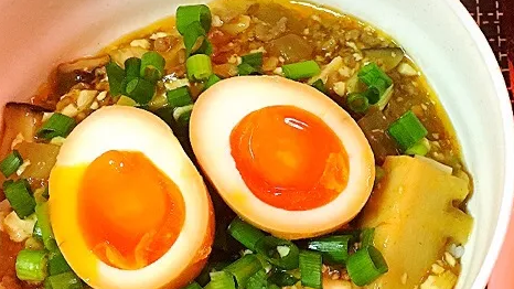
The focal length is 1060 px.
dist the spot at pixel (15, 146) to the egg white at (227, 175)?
Roughly 69 millimetres

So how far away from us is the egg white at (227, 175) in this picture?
Roughly 283 millimetres

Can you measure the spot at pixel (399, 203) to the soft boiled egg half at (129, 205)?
Roughly 71 millimetres

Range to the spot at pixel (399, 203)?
Roughly 284 millimetres

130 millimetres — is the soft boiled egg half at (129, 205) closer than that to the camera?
No

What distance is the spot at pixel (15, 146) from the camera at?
Roughly 305 millimetres

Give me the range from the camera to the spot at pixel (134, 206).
Roughly 278 millimetres

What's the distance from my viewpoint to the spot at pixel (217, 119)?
Roughly 286 millimetres

